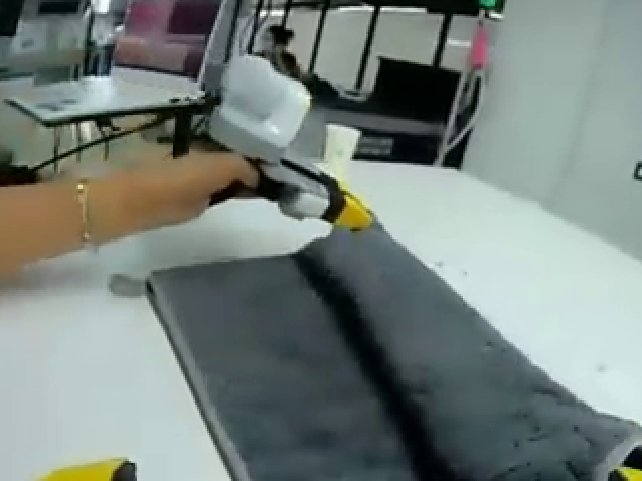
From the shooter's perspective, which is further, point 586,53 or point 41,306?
point 586,53

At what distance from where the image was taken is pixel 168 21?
2.059 feet

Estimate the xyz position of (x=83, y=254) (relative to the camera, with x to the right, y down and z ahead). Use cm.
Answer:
(-23.7, 0.9, 37.8)

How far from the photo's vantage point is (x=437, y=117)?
2806 millimetres

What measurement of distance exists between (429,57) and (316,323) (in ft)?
12.62

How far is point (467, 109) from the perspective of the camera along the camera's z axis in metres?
2.53

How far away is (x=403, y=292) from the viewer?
1.030 feet

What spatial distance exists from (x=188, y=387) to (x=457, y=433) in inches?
6.57

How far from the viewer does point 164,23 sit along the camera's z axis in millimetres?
635

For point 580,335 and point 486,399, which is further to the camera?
point 580,335

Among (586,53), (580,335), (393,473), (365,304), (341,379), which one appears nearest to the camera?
(393,473)

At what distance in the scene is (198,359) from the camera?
0.873ft

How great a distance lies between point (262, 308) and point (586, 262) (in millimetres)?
595

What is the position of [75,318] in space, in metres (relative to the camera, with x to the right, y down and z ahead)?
(-0.192, 0.056, 0.288)

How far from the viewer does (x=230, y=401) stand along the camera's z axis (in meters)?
0.23

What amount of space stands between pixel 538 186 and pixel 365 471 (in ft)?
8.46

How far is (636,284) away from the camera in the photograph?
594 millimetres
